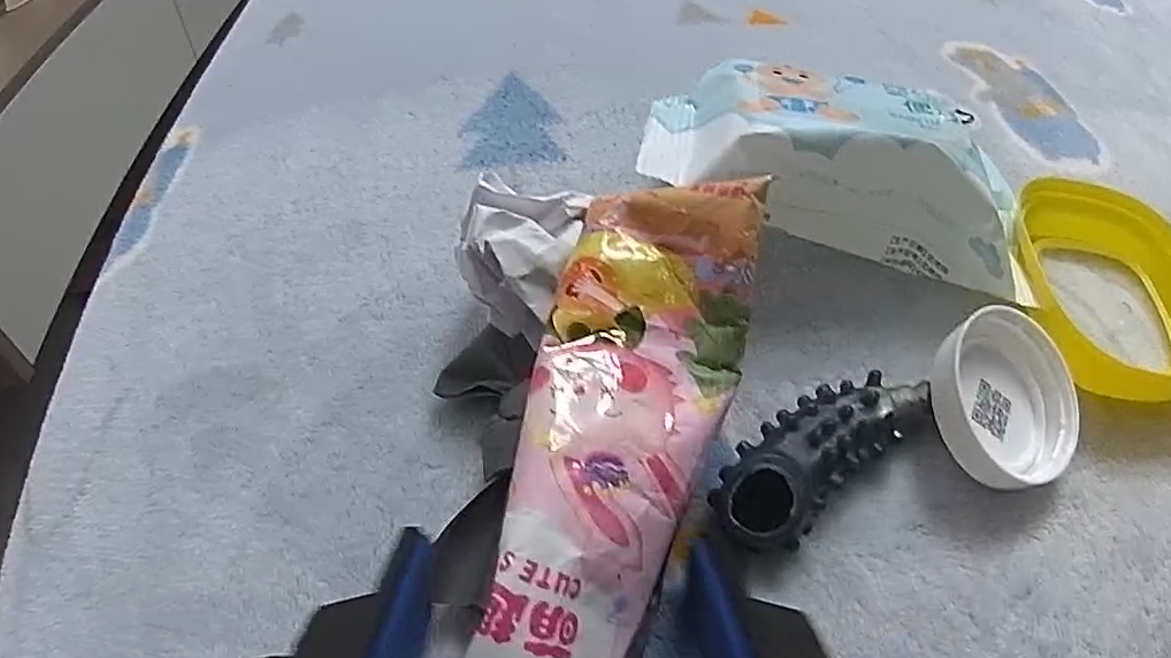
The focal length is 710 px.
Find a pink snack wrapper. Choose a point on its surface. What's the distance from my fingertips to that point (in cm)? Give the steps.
Where the fingertips would meet: at (560, 553), depth ≈ 13.1 cm
Pink snack wrapper: at (633, 380), depth ≈ 11.8 cm
Ahead = object depth - fingertip depth = 11.8 - 13.1 = -1.3 cm
Right of the fingertips ≈ 1.2 cm
Down from the fingertips ≈ -3.3 cm
Total distance = √(ahead² + right² + down²) = √((-1.3)² + 1.2² + (-3.3)²) = 3.7 cm
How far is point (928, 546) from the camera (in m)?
0.128
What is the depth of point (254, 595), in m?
0.131
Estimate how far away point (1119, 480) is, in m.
0.130
